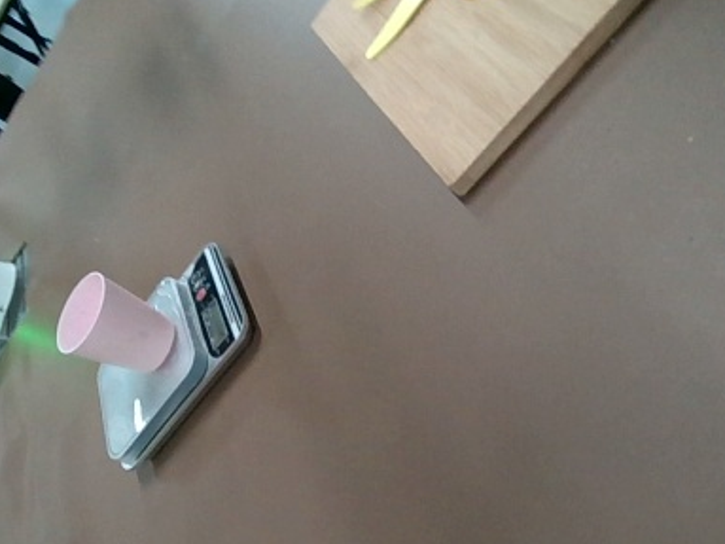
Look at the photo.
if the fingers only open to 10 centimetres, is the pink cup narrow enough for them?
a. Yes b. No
a

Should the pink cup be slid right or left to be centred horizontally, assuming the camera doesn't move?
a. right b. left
a

